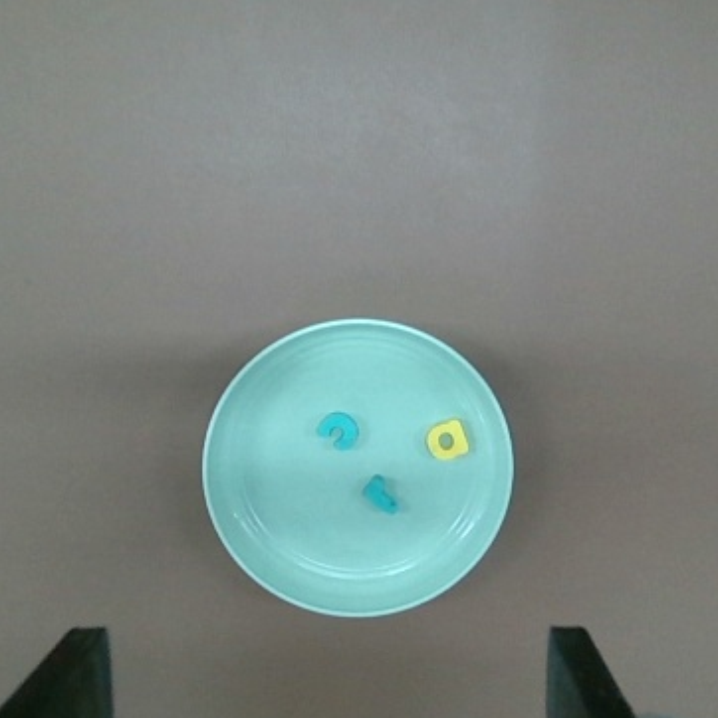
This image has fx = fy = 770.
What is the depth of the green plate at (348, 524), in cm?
49.1
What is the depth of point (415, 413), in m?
0.504
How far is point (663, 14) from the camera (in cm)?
47.4
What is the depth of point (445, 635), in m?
0.535
